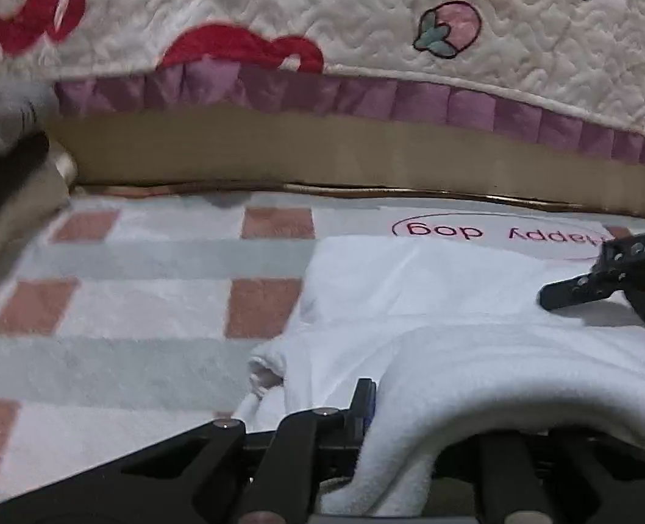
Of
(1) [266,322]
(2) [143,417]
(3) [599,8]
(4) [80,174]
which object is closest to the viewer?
(2) [143,417]

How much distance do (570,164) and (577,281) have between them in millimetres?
355

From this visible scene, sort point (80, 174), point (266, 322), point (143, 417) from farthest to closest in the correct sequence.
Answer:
point (80, 174) > point (266, 322) > point (143, 417)

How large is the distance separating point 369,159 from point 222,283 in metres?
0.245

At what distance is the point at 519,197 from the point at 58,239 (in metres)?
0.539

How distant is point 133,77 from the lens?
0.430m

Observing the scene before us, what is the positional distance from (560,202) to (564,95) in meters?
0.152

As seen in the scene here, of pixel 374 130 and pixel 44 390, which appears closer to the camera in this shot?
pixel 44 390

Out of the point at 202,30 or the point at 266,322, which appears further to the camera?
the point at 202,30

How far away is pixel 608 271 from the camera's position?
21.3 cm

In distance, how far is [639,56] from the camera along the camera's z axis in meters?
0.422

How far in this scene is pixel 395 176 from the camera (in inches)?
20.64

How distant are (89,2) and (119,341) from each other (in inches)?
14.49

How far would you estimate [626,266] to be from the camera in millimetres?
206

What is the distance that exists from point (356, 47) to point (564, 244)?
30.9cm

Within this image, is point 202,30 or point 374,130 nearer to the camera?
point 202,30

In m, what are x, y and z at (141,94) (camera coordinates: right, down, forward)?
(-0.201, -0.181, 0.440)

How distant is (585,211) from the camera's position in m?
0.530

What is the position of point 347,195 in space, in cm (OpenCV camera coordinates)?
(2.7, -7.5, 51.2)

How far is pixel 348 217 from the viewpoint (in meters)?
0.461

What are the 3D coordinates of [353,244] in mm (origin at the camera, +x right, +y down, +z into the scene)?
(22, -13, 312)

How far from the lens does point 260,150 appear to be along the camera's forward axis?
50.4 cm

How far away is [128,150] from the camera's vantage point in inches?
19.46
